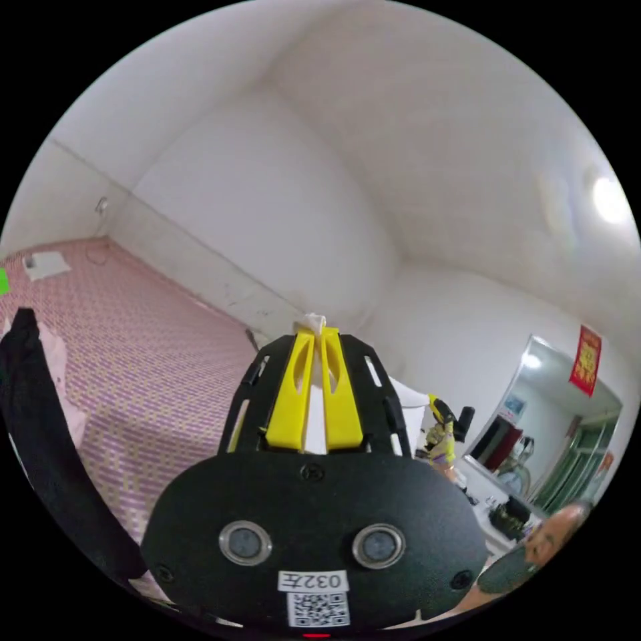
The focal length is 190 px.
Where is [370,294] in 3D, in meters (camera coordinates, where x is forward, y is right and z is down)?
(3.052, 0.773, -0.561)

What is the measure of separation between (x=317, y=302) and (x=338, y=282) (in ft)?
1.362

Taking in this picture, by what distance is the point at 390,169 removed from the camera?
1.632 metres

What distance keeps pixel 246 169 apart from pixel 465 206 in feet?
7.781

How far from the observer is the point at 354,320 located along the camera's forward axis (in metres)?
3.132

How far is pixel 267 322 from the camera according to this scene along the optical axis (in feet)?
7.897

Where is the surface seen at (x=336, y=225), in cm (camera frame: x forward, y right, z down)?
(223.8, 16.2, -132.8)

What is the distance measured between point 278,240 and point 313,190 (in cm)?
74.8

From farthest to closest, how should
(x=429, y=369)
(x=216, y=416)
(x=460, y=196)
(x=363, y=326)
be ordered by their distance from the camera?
1. (x=363, y=326)
2. (x=429, y=369)
3. (x=460, y=196)
4. (x=216, y=416)

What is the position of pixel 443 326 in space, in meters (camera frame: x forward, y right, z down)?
(2.417, 1.741, -0.016)

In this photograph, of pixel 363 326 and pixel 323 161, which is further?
pixel 363 326

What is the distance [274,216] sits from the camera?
1828 mm

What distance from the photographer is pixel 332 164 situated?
181.0 centimetres

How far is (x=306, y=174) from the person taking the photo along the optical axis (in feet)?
5.723

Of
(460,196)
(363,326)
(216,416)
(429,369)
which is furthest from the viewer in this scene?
(363,326)

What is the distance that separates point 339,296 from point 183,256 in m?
2.094

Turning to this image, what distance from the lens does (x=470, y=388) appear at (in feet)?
6.217

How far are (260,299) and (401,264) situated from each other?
2512 millimetres

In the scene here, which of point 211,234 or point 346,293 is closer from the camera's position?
point 211,234

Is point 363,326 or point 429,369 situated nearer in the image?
point 429,369

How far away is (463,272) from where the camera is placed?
2.440 metres

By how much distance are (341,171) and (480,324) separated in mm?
2745

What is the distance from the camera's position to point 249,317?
225.6 cm
